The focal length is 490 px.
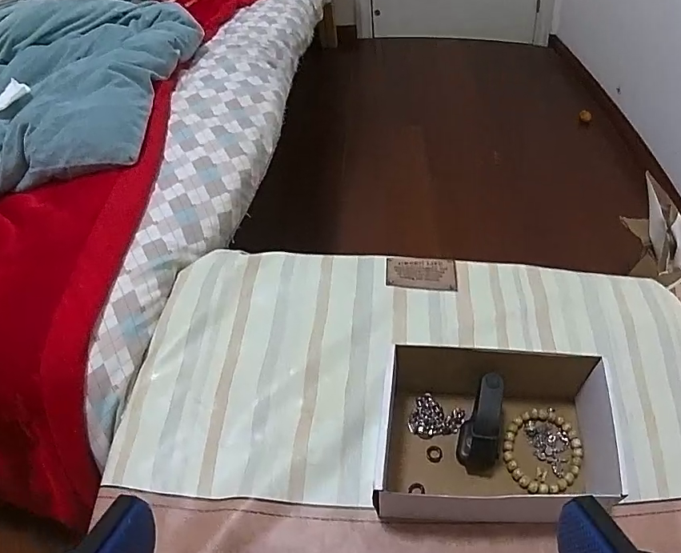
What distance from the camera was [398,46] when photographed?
2.144 m

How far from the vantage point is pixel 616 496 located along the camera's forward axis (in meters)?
0.278

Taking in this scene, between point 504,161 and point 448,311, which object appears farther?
point 504,161

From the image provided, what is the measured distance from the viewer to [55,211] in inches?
22.90

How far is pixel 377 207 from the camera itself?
1.325 meters

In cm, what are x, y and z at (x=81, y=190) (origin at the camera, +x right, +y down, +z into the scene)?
(-35.9, -13.2, 61.3)

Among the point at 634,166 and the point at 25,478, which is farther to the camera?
the point at 634,166

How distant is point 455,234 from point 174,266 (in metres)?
0.852

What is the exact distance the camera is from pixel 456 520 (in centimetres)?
33.7

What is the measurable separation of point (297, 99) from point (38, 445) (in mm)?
1607

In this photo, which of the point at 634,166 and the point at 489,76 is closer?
the point at 634,166

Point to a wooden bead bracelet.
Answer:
[515, 453]

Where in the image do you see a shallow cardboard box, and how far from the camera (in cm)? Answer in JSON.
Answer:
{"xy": [610, 429], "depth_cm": 32.0}

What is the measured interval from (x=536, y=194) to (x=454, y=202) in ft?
0.850

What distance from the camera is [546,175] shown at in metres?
1.403

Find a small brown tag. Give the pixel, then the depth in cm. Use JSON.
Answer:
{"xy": [423, 274], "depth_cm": 52.2}

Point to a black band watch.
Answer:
(479, 425)

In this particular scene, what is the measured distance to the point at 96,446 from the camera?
42.8cm

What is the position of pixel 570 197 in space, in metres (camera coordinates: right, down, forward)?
(0.674, -0.254, 1.333)

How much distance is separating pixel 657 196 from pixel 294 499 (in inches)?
39.39

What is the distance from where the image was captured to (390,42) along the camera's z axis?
7.179 ft
